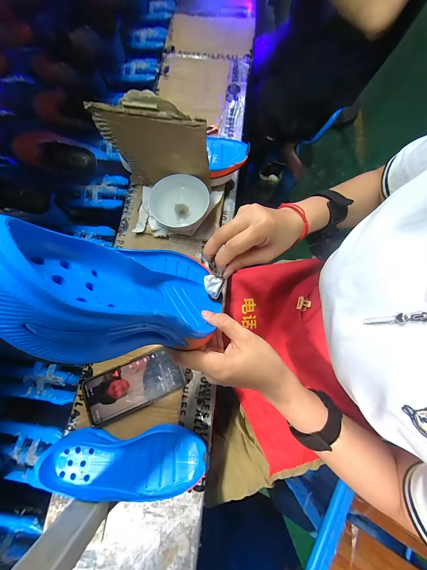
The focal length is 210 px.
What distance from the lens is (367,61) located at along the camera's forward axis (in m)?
0.536

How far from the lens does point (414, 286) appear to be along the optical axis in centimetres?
18.9

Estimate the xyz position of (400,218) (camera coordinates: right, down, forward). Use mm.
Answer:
(182, -65, 203)

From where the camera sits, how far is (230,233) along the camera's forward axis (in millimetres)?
244

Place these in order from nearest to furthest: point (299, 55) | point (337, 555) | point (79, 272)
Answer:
point (79, 272) → point (337, 555) → point (299, 55)

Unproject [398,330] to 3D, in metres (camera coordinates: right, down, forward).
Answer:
(0.172, 0.042, 0.195)

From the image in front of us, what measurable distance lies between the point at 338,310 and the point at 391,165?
22.2 centimetres

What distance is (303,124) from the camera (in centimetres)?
69.7

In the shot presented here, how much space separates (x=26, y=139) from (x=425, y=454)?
858 millimetres

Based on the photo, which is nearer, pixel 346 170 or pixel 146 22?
pixel 146 22

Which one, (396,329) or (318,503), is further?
(318,503)

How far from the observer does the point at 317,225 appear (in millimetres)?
305

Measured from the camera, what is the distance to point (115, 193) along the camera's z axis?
50.2cm

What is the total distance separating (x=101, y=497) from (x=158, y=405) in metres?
0.129

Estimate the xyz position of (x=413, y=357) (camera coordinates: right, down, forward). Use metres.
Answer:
(0.173, 0.062, 0.181)

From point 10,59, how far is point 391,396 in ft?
3.822

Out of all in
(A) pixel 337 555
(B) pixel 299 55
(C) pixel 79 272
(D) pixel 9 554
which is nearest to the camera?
(C) pixel 79 272

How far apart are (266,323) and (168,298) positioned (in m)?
0.296

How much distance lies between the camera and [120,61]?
0.620 metres

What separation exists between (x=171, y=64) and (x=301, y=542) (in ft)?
5.766

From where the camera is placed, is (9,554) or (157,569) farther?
(9,554)

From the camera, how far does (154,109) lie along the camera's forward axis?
11.21 inches

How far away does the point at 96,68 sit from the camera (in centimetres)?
58.4
